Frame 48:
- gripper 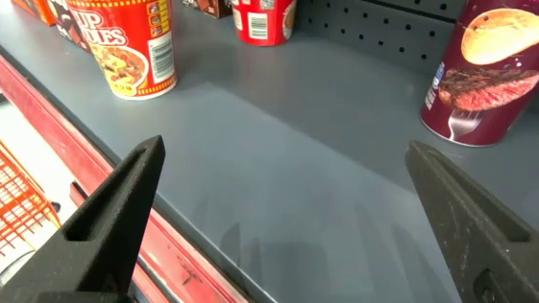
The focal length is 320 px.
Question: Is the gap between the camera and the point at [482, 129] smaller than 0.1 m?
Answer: Nope

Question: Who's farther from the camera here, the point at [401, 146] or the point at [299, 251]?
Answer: point at [401, 146]

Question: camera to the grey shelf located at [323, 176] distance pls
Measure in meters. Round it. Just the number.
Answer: 0.20

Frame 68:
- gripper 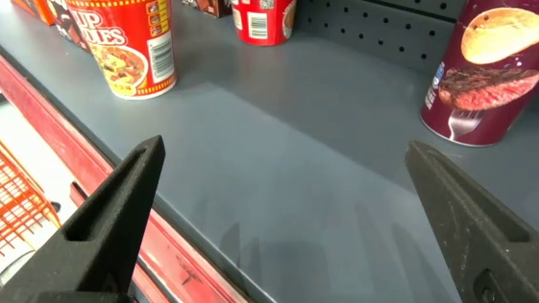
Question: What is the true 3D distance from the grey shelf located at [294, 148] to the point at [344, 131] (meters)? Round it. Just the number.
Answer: 0.04

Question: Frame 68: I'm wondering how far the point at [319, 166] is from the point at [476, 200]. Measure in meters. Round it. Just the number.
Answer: 0.12

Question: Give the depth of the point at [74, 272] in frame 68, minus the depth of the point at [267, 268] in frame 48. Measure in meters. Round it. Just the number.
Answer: -0.10

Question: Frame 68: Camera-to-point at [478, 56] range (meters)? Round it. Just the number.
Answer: 0.21

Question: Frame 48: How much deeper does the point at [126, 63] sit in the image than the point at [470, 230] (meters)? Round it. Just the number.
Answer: 0.17

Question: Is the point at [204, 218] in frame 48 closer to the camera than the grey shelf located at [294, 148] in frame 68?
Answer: Yep

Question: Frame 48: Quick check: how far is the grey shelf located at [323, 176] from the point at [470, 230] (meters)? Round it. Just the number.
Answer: 0.12

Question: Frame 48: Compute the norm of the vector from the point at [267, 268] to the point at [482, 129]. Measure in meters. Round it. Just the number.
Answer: 0.18

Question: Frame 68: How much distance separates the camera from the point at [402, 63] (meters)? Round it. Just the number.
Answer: 0.32

